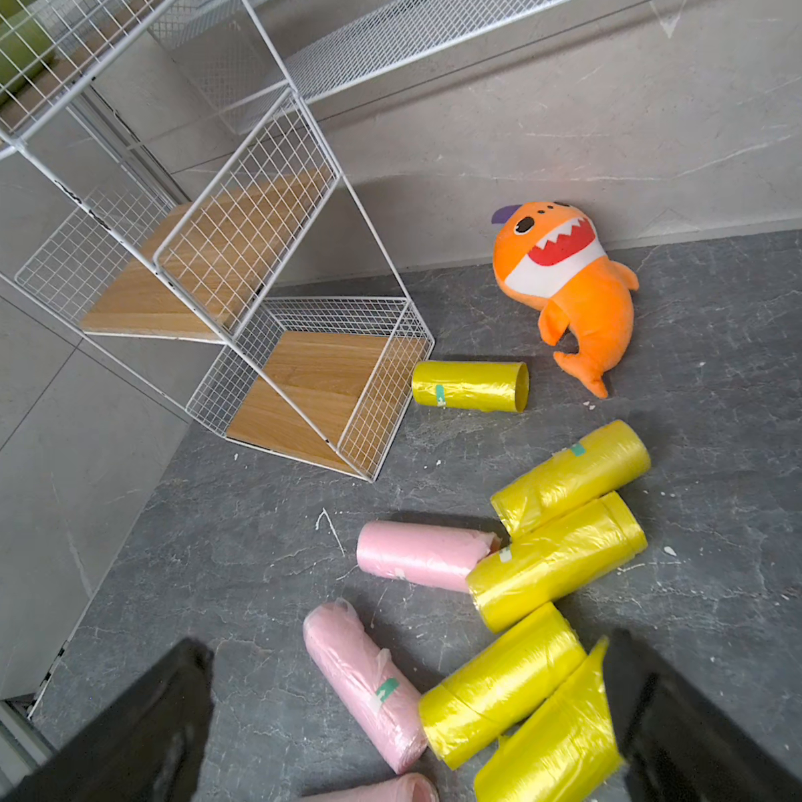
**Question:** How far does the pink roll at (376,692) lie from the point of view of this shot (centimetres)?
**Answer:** 36.8

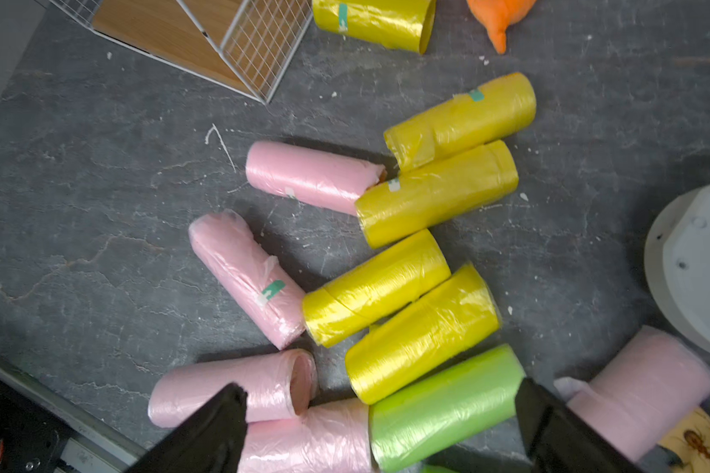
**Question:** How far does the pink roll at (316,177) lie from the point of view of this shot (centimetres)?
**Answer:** 27.2

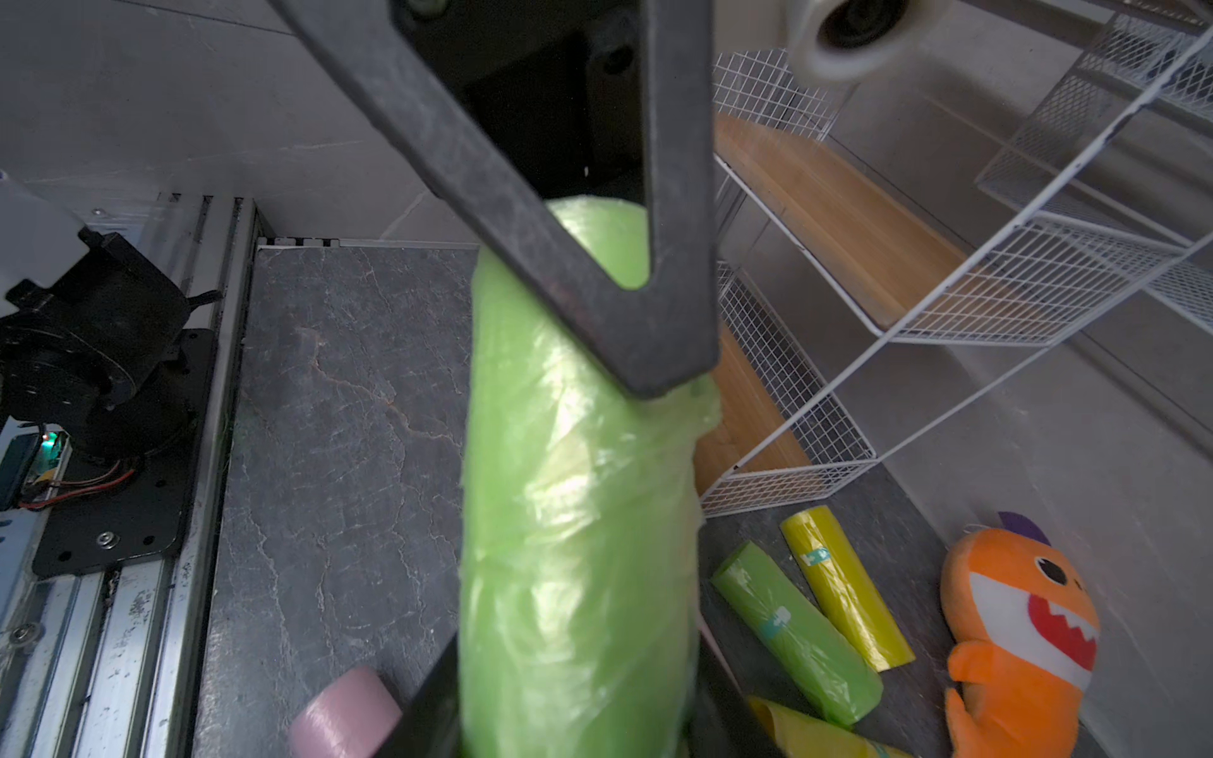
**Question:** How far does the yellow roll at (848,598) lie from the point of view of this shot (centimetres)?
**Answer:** 37.8

